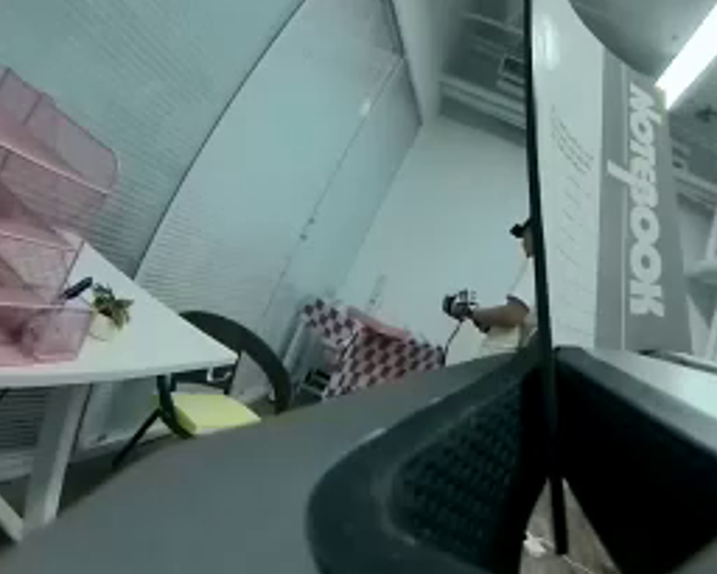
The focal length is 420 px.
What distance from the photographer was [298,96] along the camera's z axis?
179.4cm

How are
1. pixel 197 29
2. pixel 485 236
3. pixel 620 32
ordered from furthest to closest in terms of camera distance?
pixel 485 236, pixel 620 32, pixel 197 29

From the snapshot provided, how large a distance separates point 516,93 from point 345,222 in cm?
171.2

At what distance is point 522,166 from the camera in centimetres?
336.4

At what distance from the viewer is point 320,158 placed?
2261 millimetres

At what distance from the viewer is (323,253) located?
2886 millimetres

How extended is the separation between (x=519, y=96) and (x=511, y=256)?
1.341 meters

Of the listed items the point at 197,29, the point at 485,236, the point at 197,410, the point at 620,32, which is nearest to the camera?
the point at 197,29

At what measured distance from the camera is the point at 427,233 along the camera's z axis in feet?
11.341

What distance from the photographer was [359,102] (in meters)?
2.305

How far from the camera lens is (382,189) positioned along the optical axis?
3361 mm

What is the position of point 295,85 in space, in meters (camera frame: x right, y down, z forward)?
(-0.309, -0.811, 1.734)

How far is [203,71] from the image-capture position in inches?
50.64

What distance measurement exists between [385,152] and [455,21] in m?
1.191

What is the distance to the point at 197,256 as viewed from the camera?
69.39 inches

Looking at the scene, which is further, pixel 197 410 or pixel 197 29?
pixel 197 410

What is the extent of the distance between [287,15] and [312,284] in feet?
5.817

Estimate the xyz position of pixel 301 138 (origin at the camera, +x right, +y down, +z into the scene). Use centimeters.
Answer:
(-29.4, -66.4, 199.5)

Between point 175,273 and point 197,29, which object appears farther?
point 175,273

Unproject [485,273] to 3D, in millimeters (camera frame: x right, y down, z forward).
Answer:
(984, -81, 3359)

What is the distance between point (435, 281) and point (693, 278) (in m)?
2.161

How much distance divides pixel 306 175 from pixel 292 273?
622 millimetres
